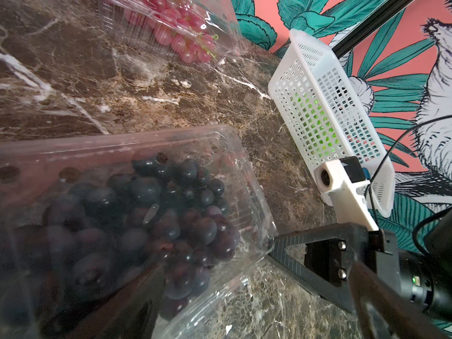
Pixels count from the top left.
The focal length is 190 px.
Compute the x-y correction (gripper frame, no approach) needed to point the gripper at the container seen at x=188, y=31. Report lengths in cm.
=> left 7.7 centimeters, then up 11.8 centimeters
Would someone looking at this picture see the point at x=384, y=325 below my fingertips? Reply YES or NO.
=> YES
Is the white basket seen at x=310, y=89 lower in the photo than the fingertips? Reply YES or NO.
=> NO
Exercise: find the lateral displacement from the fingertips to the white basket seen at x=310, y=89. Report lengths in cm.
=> right 9.5 centimeters
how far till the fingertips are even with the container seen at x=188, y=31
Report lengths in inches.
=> around 8.0 inches
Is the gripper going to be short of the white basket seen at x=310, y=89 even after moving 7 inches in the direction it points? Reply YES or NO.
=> YES
